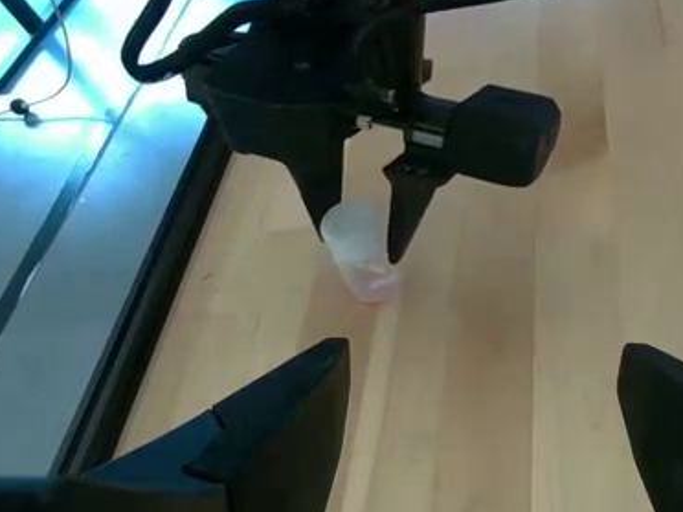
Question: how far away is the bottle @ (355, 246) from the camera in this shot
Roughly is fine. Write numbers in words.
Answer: three hundred thirty-nine millimetres

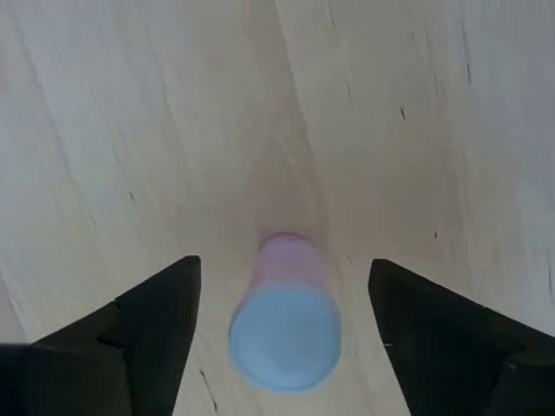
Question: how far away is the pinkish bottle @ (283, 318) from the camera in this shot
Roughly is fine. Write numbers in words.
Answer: eighty-five millimetres

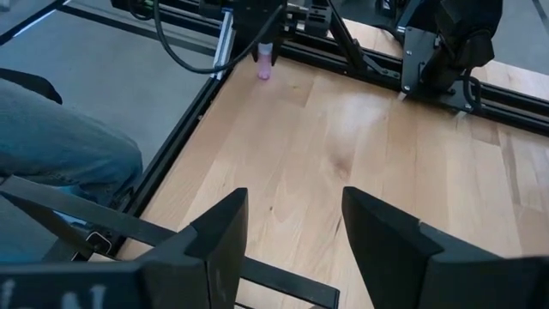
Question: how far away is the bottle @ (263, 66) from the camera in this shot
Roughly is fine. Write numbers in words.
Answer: four hundred seventy-one millimetres

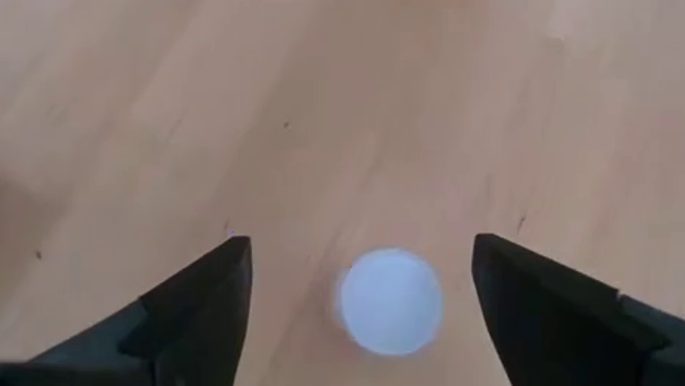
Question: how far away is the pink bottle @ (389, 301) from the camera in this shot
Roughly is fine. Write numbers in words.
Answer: one hundred twenty-two millimetres

